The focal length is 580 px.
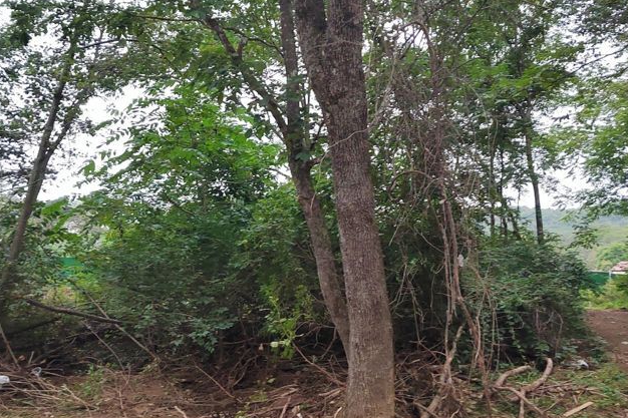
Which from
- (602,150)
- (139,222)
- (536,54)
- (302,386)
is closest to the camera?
(302,386)

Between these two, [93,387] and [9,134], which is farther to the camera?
[9,134]

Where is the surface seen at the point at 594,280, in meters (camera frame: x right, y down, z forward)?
(5.02, 1.29, 10.52)

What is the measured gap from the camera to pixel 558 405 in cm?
589

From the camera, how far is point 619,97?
38.2 ft

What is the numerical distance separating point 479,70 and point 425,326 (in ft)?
10.5

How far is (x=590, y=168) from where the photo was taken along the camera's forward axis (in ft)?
42.8

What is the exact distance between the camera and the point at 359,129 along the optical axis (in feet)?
15.1

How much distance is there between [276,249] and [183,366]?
2.05m

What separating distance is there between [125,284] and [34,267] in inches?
55.3

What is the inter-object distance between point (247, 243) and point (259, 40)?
2478 millimetres

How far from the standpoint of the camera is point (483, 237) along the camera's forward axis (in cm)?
613

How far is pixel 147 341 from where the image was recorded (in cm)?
737

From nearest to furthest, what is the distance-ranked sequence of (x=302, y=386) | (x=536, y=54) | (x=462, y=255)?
(x=462, y=255) → (x=302, y=386) → (x=536, y=54)

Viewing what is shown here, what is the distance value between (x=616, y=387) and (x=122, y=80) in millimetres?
7654

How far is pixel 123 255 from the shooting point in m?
7.51

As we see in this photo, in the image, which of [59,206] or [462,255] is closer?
[462,255]

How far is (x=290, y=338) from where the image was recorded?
632cm

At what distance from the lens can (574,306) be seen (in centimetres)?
883

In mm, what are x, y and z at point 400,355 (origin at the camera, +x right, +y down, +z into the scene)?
(961, 1627, 6414)

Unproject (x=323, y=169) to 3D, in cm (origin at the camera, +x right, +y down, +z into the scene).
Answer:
(9, -38, 575)

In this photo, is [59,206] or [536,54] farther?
[536,54]

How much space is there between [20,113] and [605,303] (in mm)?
13422
